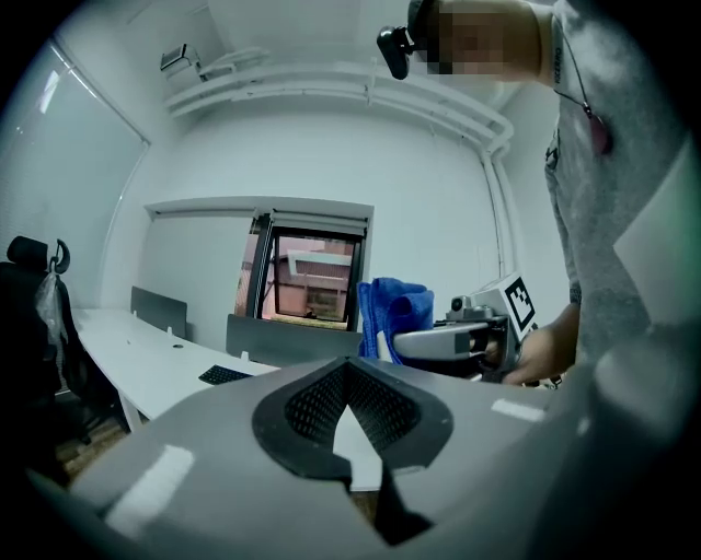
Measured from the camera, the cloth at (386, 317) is 14.2 centimetres away.
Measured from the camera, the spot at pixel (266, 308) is 129.0 centimetres away.
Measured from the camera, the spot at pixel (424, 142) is 115.5 centimetres away.
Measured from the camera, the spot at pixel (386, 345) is 13.6 centimetres away.
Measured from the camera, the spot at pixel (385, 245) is 97.1 centimetres away.
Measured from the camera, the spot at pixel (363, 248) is 120.7 centimetres away.
